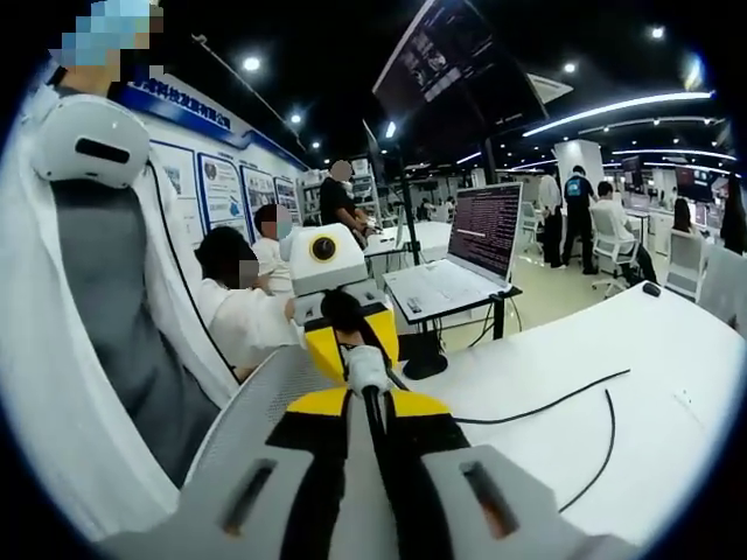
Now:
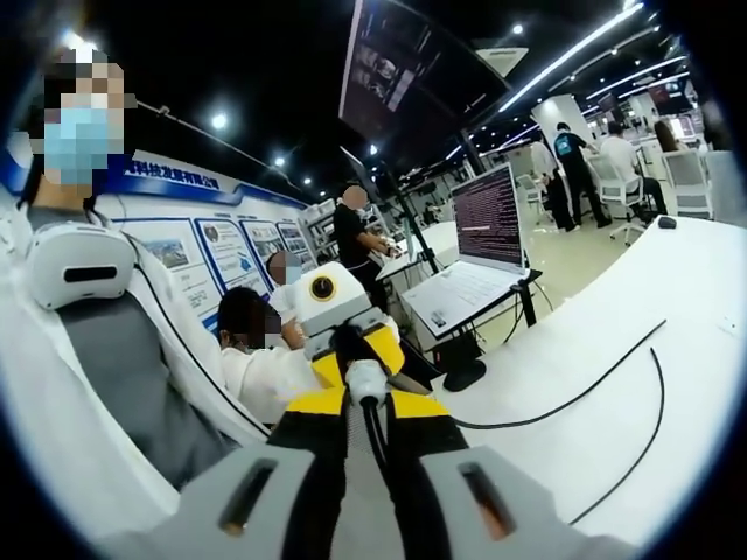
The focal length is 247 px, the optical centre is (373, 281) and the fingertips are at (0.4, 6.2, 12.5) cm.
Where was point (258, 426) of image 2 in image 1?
[223, 363]
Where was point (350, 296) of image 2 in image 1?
[349, 264]
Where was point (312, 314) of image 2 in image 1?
[307, 273]
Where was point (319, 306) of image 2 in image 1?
[316, 266]
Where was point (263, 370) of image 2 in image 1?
[239, 308]
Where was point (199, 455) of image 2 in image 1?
[157, 381]
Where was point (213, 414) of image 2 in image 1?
[180, 345]
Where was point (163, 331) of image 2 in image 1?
[157, 243]
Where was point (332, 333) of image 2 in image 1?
[322, 296]
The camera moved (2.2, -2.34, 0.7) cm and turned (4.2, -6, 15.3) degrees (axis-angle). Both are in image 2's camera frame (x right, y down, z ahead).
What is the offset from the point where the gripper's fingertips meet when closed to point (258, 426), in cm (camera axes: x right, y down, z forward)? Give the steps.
In image 1: (223, 363)
Lens distortion: too large to triangulate
Estimated depth ~ 26.0 cm
Right of the camera ~ -15.2 cm
Down from the camera ~ 19.2 cm
Offset = (right, down, depth) - fingertips = (-15.2, 19.2, 26.0) - (0.4, 6.2, 12.5) = (-15.6, 13.0, 13.5) cm
Would closing now pinch that exact spot? no
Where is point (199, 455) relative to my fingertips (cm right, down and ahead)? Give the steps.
In image 1: (157, 381)
Lens distortion: too large to triangulate
Estimated depth ~ 16.3 cm
Right of the camera ~ -18.7 cm
Down from the camera ~ 18.7 cm
Offset = (right, down, depth) - fingertips = (-18.7, 18.7, 16.3) - (0.4, 6.2, 12.5) = (-19.1, 12.5, 3.8) cm
Would closing now pinch that exact spot? no
